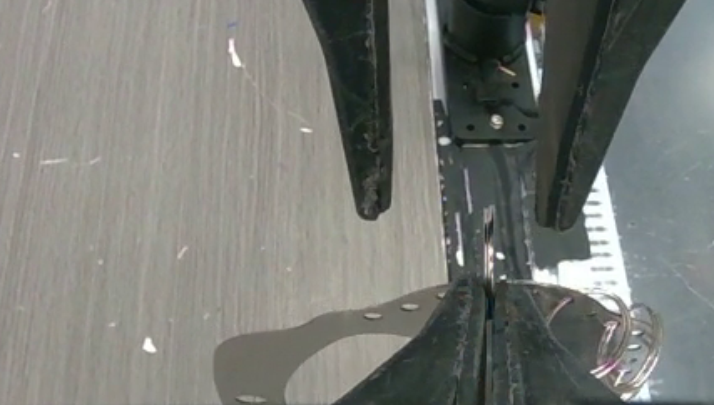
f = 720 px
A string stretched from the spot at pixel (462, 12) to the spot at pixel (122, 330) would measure 32.3 centimeters.
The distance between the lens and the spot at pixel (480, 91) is 56.3 centimeters.
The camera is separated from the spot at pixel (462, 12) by 54.7 centimeters.
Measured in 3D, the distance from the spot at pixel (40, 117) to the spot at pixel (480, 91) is 31.8 centimeters.
